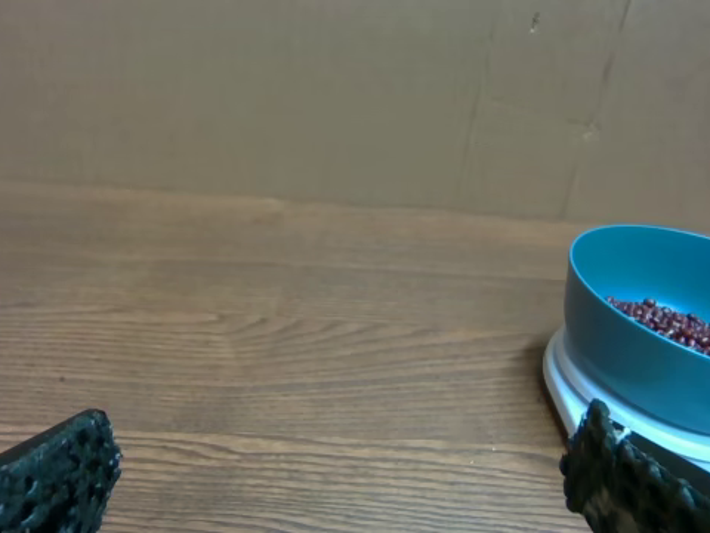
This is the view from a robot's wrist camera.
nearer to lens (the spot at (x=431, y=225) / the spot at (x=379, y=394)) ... spot at (x=379, y=394)
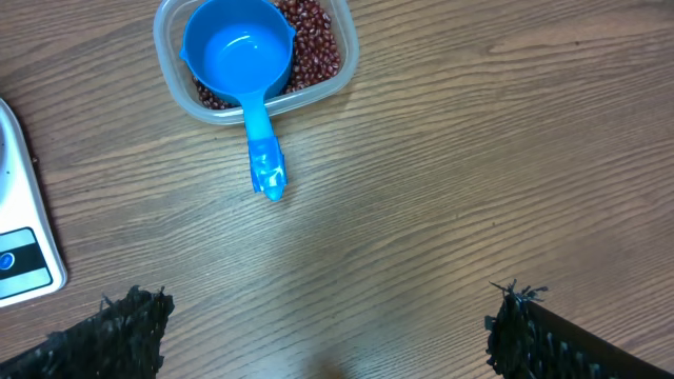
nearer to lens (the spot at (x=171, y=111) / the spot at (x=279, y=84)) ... spot at (x=279, y=84)
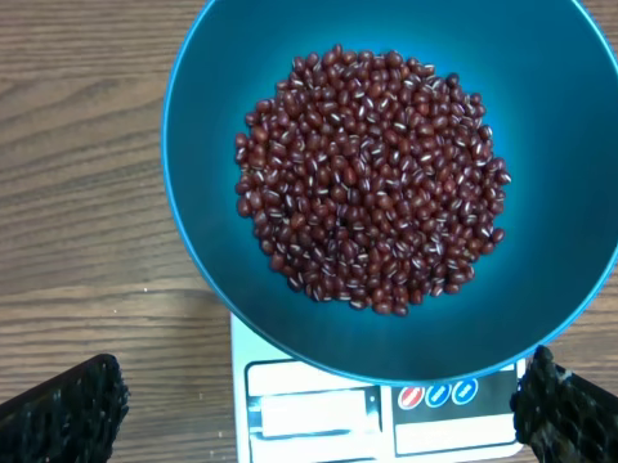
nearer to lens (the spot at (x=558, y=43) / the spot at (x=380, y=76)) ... spot at (x=558, y=43)
